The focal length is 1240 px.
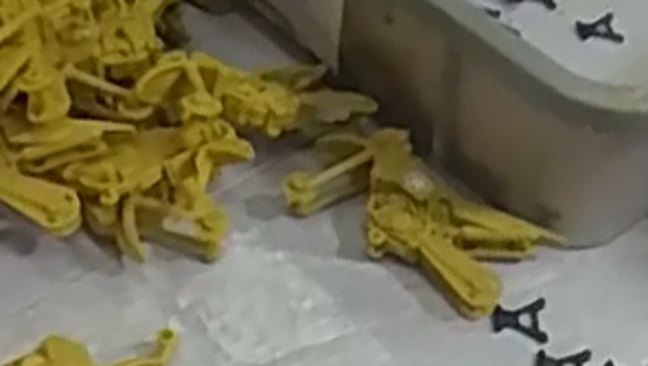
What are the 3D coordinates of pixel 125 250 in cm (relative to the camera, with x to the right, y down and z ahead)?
(-7.8, 2.7, 49.9)

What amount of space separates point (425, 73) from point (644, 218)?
113mm

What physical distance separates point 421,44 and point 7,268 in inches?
7.28

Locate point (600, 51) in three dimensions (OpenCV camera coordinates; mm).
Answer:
(135, -64, 595)

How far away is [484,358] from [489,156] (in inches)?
3.27

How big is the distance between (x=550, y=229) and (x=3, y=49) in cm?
22.3

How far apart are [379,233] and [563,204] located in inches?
2.88

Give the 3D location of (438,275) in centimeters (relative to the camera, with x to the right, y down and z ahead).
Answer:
(4.5, 3.6, 48.8)

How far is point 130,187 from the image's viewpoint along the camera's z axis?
1.582ft

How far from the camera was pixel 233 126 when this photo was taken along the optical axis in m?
0.503

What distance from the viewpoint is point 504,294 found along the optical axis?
1.588ft

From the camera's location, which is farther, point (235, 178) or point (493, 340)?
point (235, 178)

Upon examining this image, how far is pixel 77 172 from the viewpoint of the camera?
500 mm

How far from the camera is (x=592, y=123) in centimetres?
43.0

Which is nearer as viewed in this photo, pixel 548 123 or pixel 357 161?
pixel 548 123

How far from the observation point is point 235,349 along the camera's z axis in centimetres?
47.2

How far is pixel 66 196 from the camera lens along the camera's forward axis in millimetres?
477

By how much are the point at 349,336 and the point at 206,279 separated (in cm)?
6.3

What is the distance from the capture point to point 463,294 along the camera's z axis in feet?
1.569

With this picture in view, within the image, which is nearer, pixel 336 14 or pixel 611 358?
pixel 611 358

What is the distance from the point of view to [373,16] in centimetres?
52.0
